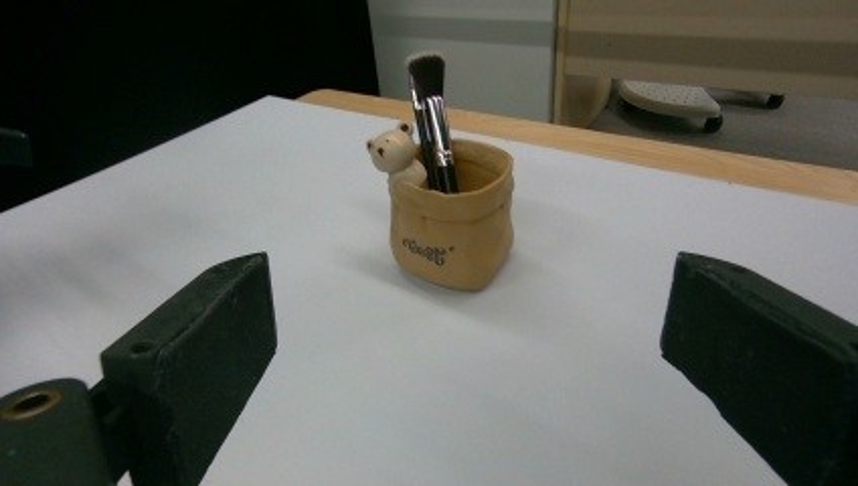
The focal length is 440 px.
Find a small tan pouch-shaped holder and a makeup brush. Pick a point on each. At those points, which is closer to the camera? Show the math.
Small tan pouch-shaped holder: pixel (452, 227), depth ~ 25.7 cm
Makeup brush: pixel (427, 63), depth ~ 28.4 cm
Compare the depths: 25.7 < 28.4
Answer: small tan pouch-shaped holder
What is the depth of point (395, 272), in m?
0.315
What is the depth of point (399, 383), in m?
0.242
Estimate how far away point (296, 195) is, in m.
0.418
